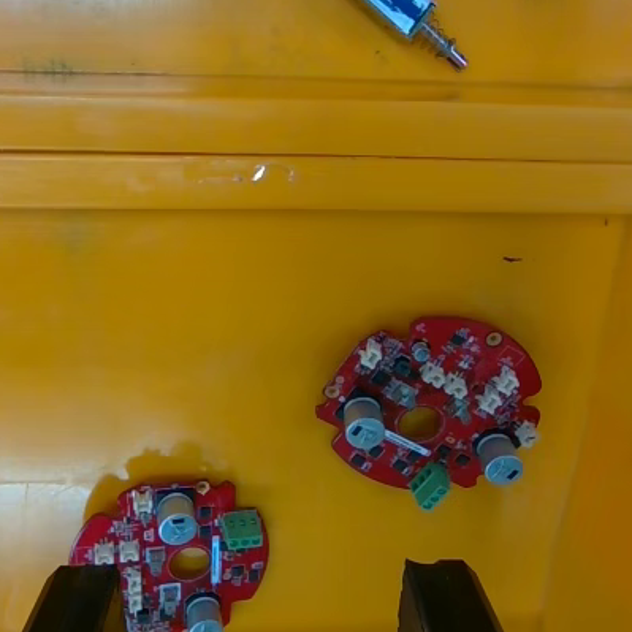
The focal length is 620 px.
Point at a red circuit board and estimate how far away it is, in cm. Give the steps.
Location: (388, 369)
Endpoints: (322, 402), (525, 402)
Span in pixels = 525 − 322 = 203 px
True span ≈ 8.6 cm
Distance = focal length × true span / span in pixels = 620 × 8.6 / 203 = 26.3 cm
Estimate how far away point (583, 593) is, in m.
0.288
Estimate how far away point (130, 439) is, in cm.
27.4
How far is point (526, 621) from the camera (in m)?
0.325
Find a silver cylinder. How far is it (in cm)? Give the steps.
Location: (175, 517)
Endpoints: (171, 494), (180, 543)
Span in pixels = √((180 − 171)² + (543 − 494)²) = 50 px
True span ≈ 2.1 cm
Distance = focal length × true span / span in pixels = 620 × 2.1 / 50 = 26.0 cm
